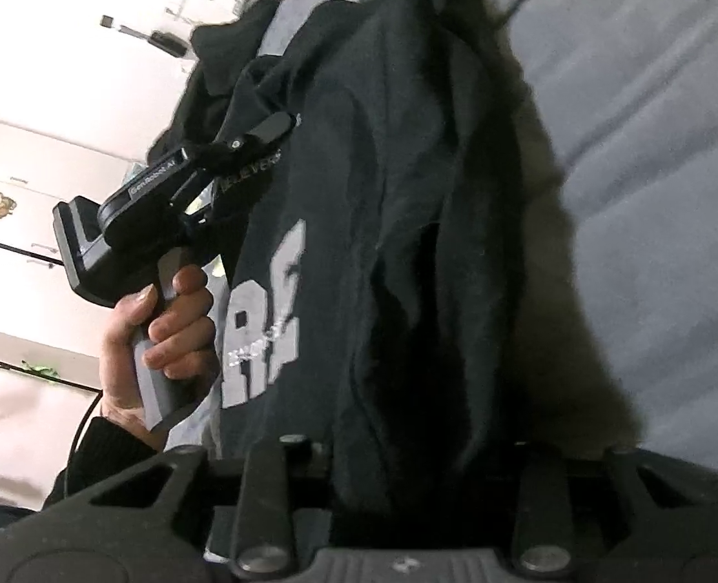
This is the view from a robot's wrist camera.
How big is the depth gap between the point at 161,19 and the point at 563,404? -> The distance from the camera to the point at 161,19 exceeds that to the point at 563,404 by 1.632 metres.
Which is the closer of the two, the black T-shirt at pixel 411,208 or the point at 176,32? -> Looking at the black T-shirt at pixel 411,208 and the point at 176,32, what sits nearer the lens is the black T-shirt at pixel 411,208.
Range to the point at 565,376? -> The scene depth at the point at 565,376 is 0.126 metres.
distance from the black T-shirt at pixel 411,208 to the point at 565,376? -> Going straight from the black T-shirt at pixel 411,208 to the point at 565,376 covers 0.064 metres.
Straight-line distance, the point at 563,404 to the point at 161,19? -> A straight line from the point at 563,404 to the point at 161,19 would be 2.254 metres long.
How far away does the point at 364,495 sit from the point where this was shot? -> Seen from the camera, the point at 364,495 lies at a depth of 0.092 metres.
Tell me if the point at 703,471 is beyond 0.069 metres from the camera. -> Yes.
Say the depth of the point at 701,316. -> The camera is separated from the point at 701,316 by 0.095 metres.
